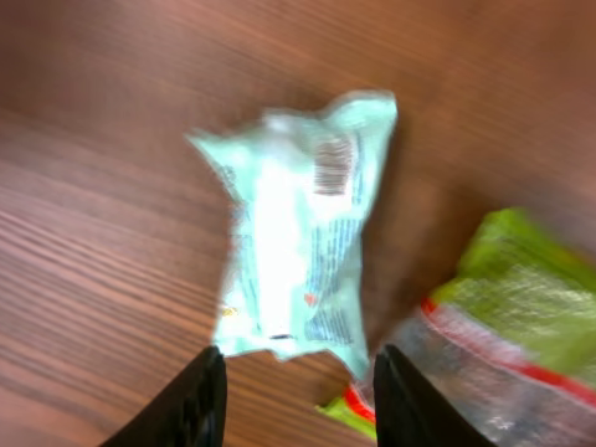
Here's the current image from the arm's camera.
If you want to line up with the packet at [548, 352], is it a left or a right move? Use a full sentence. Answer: With respect to the fingers, the packet at [548, 352] is located on the right.
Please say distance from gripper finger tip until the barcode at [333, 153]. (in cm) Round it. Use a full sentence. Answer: The distance separating the barcode at [333, 153] from the fingertips is 9 centimeters.
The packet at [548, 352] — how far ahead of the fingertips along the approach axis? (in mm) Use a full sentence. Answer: The axial distance from the jaws to the packet at [548, 352] is 79 millimeters.
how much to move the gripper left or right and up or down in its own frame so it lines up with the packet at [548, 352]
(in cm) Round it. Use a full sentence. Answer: To line the gripper up with the packet at [548, 352] in its own frame, it should move 12 centimeters to the right and 7 centimeters down.
